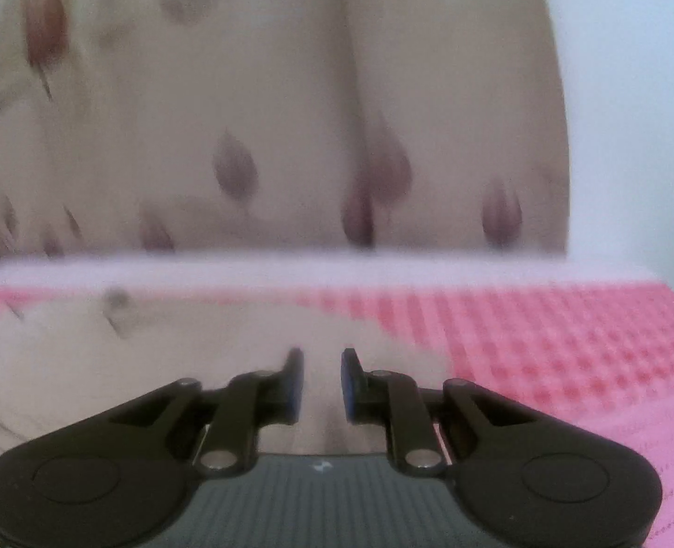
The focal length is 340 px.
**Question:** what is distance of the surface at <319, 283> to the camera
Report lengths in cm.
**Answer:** Around 34.4 cm.

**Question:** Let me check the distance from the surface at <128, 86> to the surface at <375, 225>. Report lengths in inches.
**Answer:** Around 13.7 in.

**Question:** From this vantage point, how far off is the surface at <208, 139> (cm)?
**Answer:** Around 35.9 cm.

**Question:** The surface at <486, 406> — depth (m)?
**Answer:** Around 0.075 m.

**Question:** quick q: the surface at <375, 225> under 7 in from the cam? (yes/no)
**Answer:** No.

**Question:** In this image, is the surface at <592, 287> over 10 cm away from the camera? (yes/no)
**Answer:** Yes.

